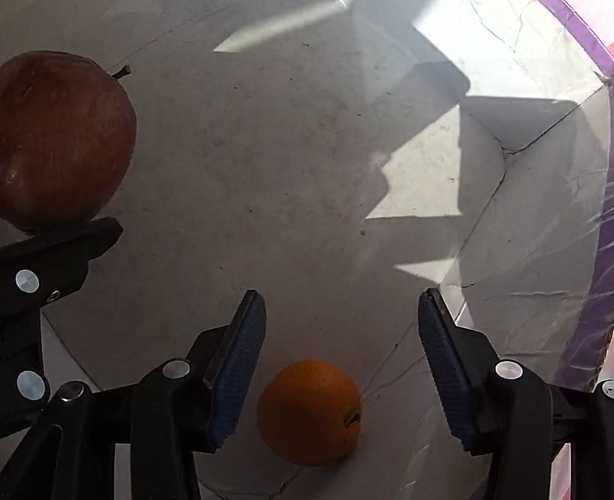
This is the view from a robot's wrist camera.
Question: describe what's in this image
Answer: Black gripper fingers reach into a worn, pale container holding two round fruits, with patches of sunlight on its surface.

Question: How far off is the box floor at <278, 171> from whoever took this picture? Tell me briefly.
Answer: The depth is 19.8 centimeters.

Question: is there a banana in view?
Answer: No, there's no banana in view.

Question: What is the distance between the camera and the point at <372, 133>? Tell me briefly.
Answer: Around 22.0 centimeters.

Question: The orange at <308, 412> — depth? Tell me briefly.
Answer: Roughly 13.2 centimeters from the viewpoint.

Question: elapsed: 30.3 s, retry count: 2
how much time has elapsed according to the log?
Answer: 30.3 s

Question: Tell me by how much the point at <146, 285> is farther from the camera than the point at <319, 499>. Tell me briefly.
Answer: The point at <146, 285> is 4.1 centimeters farther back.

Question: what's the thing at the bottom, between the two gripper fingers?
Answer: It's an orange.

